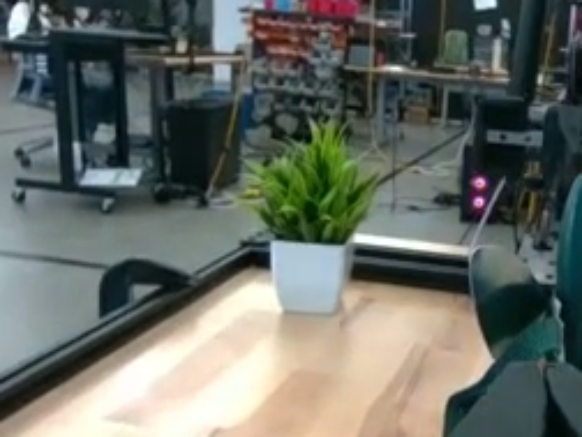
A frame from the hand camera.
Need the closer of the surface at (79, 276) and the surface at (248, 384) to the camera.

The surface at (248, 384)

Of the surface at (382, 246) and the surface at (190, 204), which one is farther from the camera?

The surface at (190, 204)

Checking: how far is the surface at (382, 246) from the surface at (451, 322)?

Around 15.1cm

